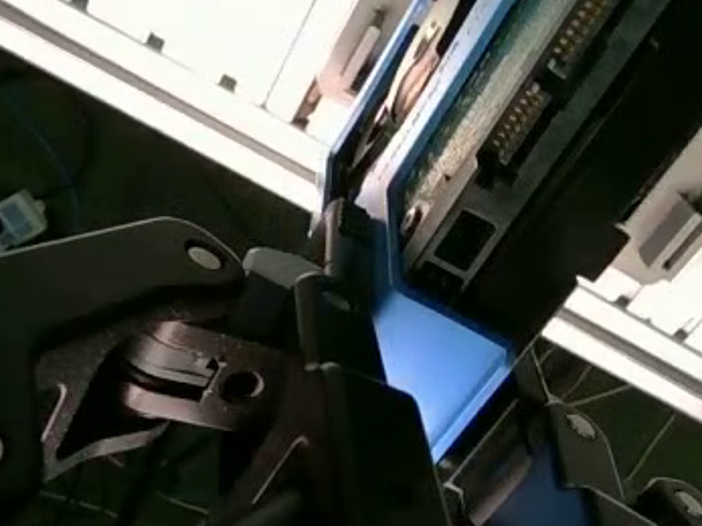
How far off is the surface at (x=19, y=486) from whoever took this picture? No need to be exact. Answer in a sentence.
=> That's 0.07 meters.
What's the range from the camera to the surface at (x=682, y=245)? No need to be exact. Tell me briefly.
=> 0.39 meters from the camera.
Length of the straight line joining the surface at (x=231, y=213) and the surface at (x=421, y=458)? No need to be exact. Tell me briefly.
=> 1.27 meters or so.
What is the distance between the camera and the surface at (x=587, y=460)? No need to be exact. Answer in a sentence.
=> Its depth is about 0.12 meters.
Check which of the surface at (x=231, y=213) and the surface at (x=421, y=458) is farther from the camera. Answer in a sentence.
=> The surface at (x=231, y=213) sits farther back.
